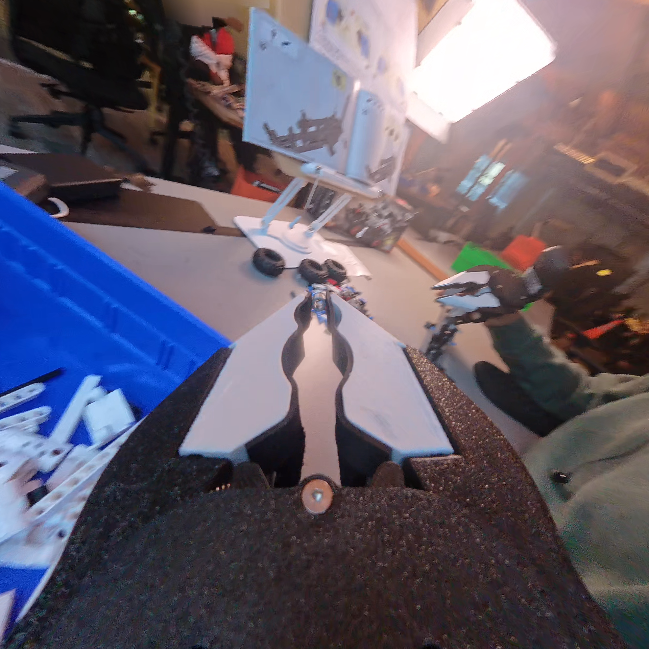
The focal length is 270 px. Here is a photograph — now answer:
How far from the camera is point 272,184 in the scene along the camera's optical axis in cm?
227.6

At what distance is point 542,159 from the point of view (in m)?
4.237

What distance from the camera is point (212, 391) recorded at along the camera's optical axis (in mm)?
79

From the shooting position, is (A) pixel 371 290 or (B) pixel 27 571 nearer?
(B) pixel 27 571

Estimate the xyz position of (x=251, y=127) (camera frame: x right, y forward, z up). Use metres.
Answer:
(-0.090, 0.336, 0.243)

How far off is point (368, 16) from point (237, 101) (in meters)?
1.833

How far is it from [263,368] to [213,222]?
48.2 cm

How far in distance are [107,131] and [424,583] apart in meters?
2.584

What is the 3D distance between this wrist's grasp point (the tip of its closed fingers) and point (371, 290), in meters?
0.471

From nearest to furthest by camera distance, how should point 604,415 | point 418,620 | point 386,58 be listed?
point 418,620 → point 604,415 → point 386,58

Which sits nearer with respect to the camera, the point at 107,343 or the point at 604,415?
the point at 107,343

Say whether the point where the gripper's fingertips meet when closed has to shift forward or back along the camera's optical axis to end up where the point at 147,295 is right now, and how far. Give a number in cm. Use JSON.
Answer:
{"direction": "forward", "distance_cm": 2.1}

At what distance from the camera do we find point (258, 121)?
1.113ft

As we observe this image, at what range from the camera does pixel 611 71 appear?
3.174 meters

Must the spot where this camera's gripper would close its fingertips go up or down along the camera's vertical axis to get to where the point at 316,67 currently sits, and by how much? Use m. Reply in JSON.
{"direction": "up", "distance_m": 0.325}

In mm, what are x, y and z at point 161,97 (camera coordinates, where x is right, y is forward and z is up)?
(-1161, 1935, 1613)

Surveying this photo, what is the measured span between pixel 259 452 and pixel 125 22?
248.1 cm

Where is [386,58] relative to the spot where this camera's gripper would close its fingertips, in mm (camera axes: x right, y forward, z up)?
(104, 306, 433)

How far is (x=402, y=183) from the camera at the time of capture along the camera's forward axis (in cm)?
99.8

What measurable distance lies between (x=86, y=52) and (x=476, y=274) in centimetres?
239.8

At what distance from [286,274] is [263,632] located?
0.464 meters

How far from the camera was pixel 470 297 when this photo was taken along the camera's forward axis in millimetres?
445

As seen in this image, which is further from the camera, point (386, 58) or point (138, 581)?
point (386, 58)

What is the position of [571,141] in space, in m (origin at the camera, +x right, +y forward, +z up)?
(3.725, 4.102, 2.752)

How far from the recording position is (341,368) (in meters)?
0.107

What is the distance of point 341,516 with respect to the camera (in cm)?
5.0

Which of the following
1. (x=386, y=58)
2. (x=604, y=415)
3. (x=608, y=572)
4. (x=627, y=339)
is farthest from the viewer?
(x=627, y=339)
